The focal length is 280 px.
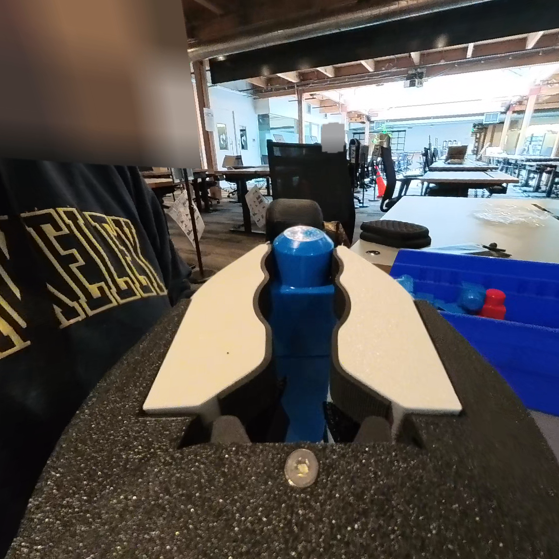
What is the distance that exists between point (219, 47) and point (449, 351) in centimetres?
606.8

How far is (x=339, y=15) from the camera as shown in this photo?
377.4cm

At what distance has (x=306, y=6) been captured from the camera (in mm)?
3942

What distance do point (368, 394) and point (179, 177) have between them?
306.8cm

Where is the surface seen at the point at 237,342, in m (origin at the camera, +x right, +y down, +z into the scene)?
(-0.011, 0.017, 0.079)

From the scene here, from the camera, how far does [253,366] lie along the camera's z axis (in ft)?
0.235

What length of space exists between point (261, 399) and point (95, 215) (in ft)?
0.859

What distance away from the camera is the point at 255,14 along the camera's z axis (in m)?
4.251

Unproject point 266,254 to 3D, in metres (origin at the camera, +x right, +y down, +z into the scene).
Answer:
(-0.005, -0.011, 0.118)

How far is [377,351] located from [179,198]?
9.957 feet

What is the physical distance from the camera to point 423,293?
0.456 metres

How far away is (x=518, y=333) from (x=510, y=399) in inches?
9.99

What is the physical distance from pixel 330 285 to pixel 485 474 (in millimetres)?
82

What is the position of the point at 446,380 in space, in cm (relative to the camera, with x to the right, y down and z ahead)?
(4.0, 2.4, 6.4)

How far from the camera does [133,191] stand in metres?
0.320

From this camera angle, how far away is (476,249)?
0.618 meters

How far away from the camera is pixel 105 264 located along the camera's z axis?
0.257 meters

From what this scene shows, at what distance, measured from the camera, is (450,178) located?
7.750 feet
